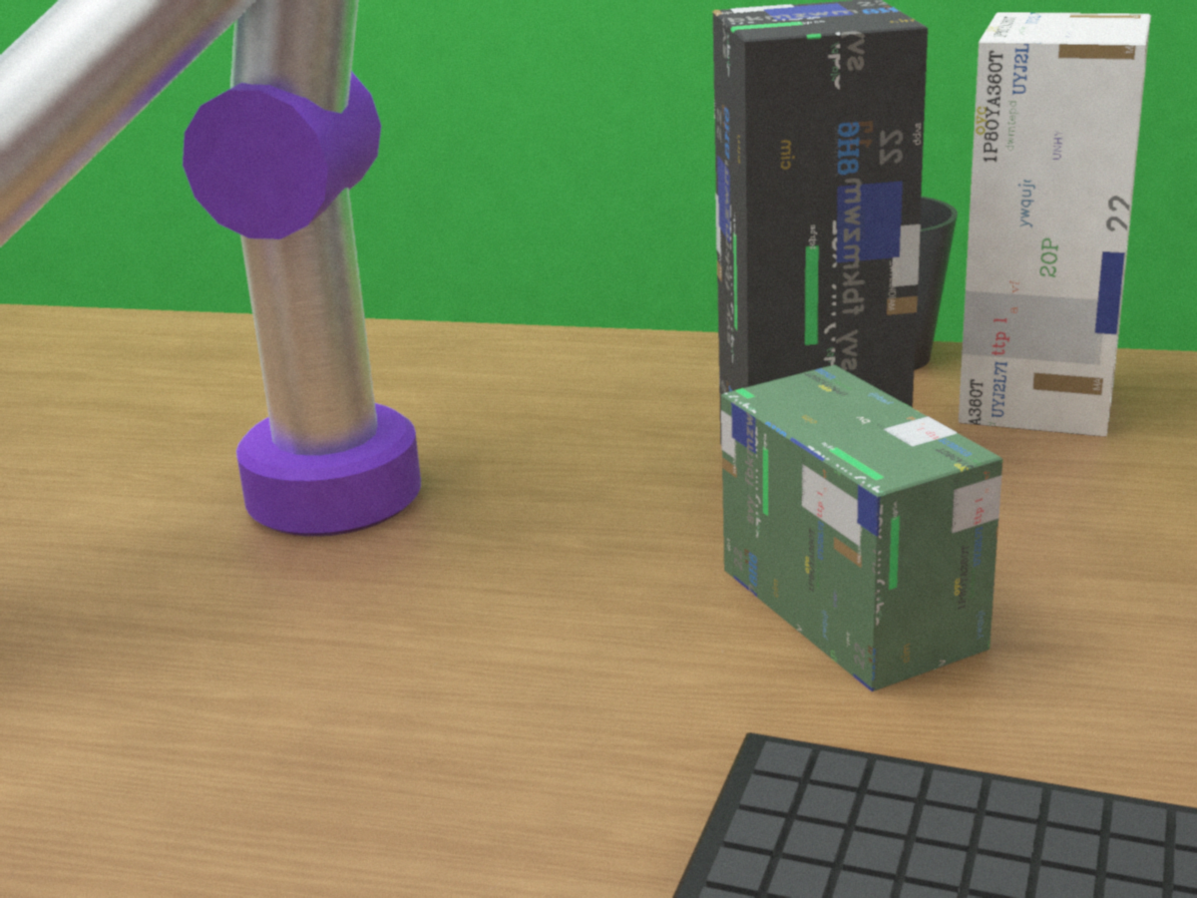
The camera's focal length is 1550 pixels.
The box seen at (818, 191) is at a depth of 661 mm.
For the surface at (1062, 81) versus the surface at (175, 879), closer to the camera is the surface at (175, 879).
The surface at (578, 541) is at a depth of 704 mm.
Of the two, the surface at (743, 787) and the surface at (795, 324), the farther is the surface at (795, 324).
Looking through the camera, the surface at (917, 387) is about 840 mm away.
